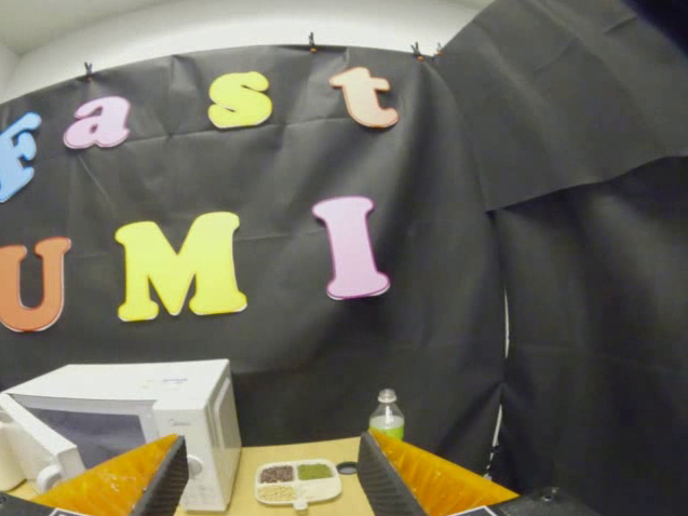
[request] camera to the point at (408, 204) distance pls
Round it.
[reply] That's 38 in.
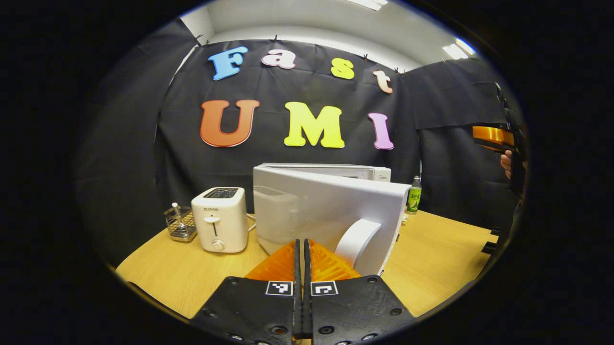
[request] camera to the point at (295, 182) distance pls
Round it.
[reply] That's 8 in.
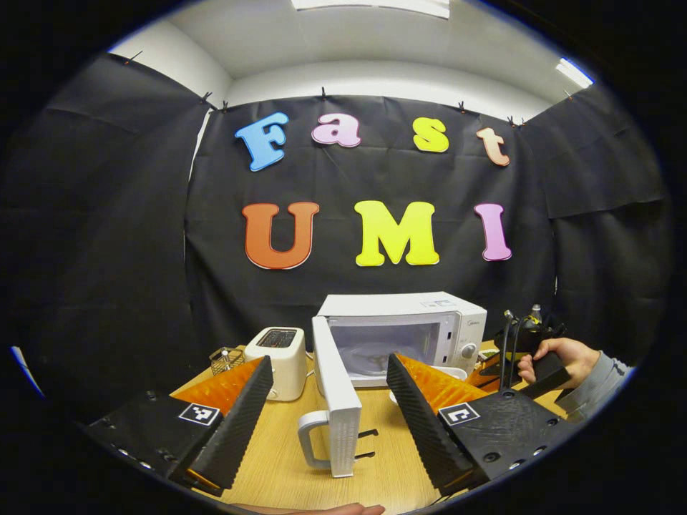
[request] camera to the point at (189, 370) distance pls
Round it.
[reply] That's 26 in.
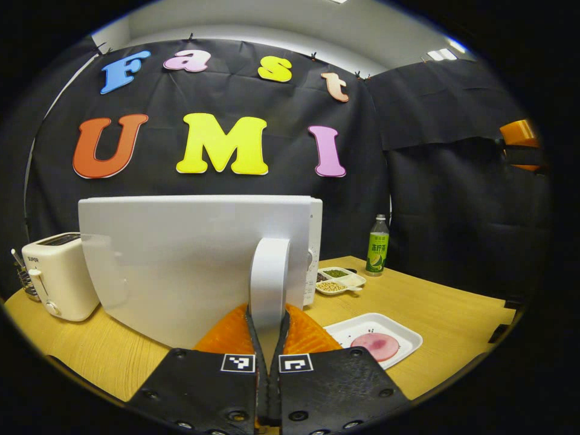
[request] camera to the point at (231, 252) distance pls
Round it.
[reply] That's 4 in.
